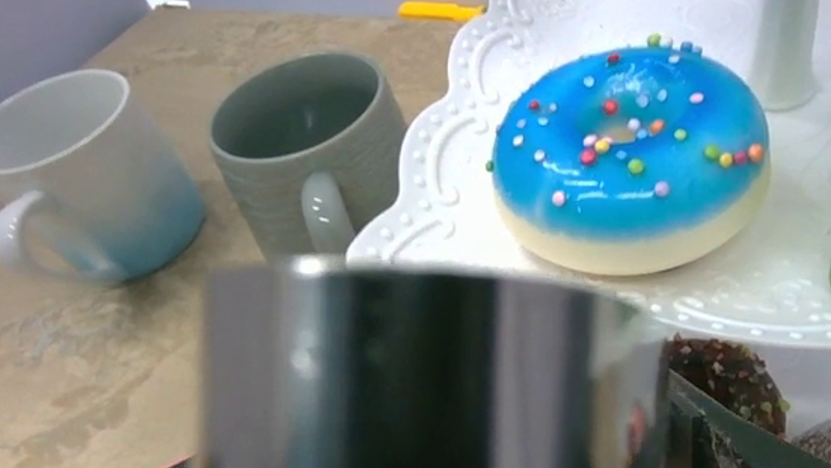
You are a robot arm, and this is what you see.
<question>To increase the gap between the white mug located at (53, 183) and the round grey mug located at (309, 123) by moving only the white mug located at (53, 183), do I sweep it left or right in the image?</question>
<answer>left</answer>
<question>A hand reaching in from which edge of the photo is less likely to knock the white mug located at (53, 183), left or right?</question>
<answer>right</answer>
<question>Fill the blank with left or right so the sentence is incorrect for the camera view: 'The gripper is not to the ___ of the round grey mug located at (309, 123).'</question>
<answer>right</answer>
